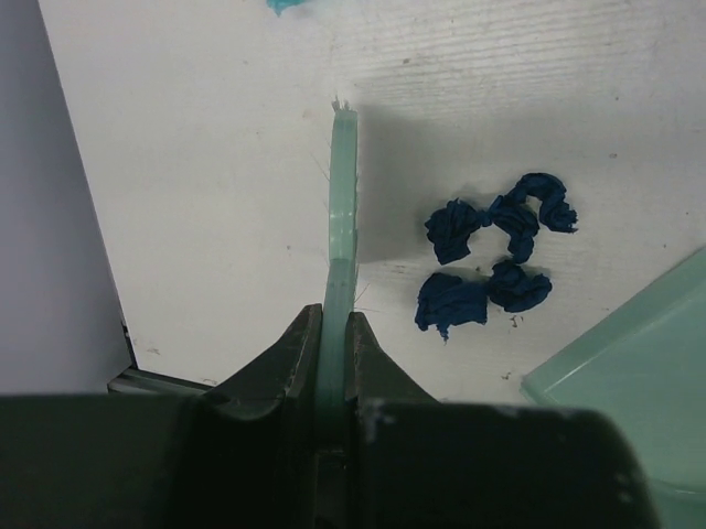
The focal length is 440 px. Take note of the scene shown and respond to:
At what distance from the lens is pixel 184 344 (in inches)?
16.27

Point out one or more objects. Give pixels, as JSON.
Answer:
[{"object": "green hand brush", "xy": [344, 198]}]

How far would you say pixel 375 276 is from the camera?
30.9 centimetres

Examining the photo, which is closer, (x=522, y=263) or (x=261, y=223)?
(x=522, y=263)

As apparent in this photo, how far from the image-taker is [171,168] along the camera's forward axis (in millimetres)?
344

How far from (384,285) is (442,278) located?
45 mm

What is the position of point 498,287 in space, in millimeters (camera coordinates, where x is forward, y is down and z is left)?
(262, 11, -89)

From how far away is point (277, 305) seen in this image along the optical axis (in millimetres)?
353

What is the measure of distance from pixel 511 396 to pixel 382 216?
0.506 feet

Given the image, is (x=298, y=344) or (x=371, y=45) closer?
(x=298, y=344)

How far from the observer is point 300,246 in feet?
1.062

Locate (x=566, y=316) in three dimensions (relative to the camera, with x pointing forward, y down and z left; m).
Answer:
(0.268, 0.029, -0.134)

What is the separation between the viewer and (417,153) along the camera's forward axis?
0.877ft

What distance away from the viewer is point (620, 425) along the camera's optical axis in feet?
0.914

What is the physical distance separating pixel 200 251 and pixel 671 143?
0.328 meters

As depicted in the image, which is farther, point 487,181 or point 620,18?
point 487,181

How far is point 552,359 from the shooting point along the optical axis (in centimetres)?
28.1
